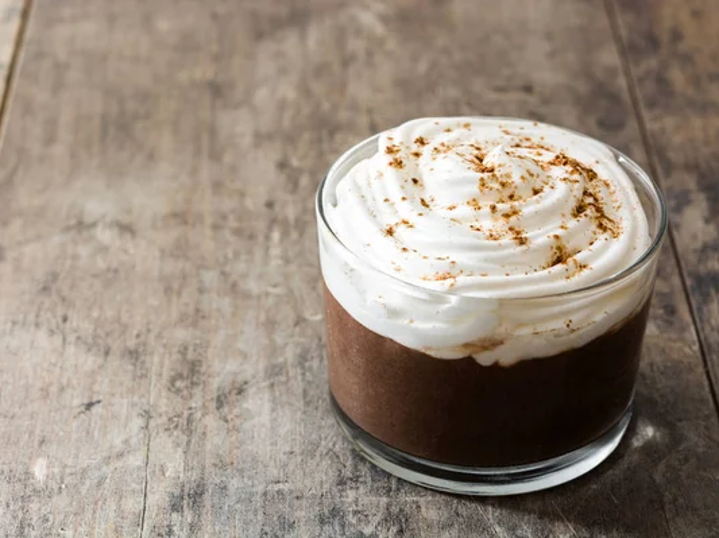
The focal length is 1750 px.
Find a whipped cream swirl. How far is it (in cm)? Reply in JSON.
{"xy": [486, 239], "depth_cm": 41.6}
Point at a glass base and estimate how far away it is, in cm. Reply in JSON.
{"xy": [483, 476], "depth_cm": 44.4}
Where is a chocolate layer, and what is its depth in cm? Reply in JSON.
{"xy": [480, 395], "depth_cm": 42.5}
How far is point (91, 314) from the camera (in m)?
0.51
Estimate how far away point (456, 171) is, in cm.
43.5
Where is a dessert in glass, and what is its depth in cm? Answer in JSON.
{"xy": [484, 298], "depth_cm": 40.6}
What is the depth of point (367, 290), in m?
0.42
